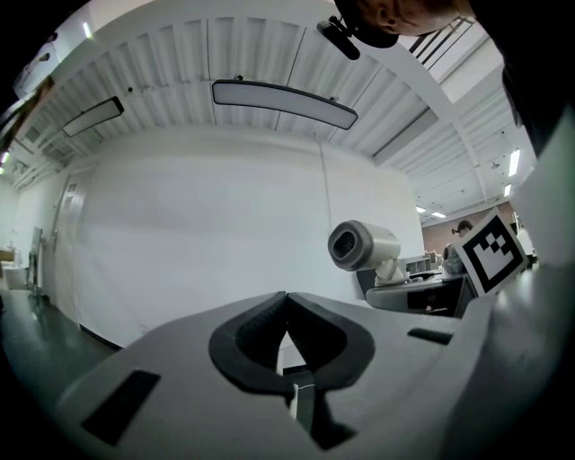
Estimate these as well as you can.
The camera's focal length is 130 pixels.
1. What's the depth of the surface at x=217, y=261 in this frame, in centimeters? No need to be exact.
101 centimeters
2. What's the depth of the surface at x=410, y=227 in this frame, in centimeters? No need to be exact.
181 centimeters
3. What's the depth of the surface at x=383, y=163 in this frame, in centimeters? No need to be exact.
187 centimeters
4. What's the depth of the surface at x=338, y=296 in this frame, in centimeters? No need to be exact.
119 centimeters
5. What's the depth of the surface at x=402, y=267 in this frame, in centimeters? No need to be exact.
137 centimeters
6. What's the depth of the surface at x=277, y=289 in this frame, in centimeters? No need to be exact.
107 centimeters
